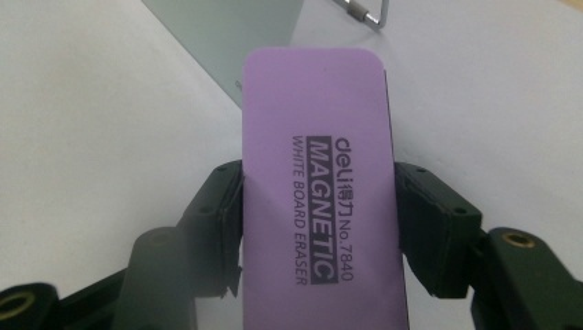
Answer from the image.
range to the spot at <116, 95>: 208 mm.
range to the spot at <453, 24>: 251 mm.
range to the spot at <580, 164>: 190 mm.
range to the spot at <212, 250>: 69 mm.
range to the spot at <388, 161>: 83 mm.
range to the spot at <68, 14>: 248 mm.
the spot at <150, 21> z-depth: 246 mm.
